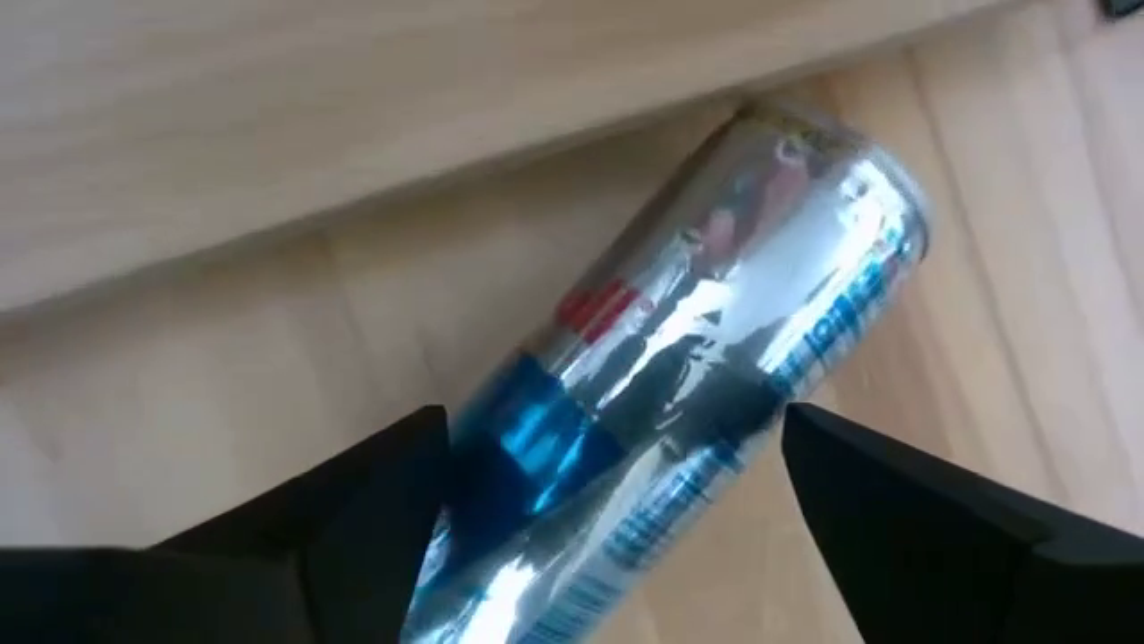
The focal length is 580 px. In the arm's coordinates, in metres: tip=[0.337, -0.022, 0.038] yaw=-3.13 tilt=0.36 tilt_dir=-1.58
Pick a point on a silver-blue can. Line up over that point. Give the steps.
Silver-blue can: pixel (689, 340)
Going straight down, the gripper lands at: (624, 425)
Error right in the image ≈ 0.010 m
Error up in the image ≈ 0.016 m
Image right, in the arm's axes = (cos(yaw), sin(yaw)) = (cos(-3.13), sin(-3.13)) = (-1.000, -0.012)
Image up, in the arm's axes = (-sin(yaw), cos(yaw)) = (0.012, -1.000)
Move = error right * image right + error up * image up = 0.010 * (-1.000, -0.012) + 0.016 * (0.012, -1.000) = (-0.010, -0.016) m
New position = tip + move = (0.337, -0.022) + (-0.010, -0.016) = (0.327, -0.038) m
Distance to move = sqrt((-0.010)^2 + (-0.016)^2) = 0.019 m
Lined up to begin with (within 0.02 m)? 0.019 < 0.02, so yes
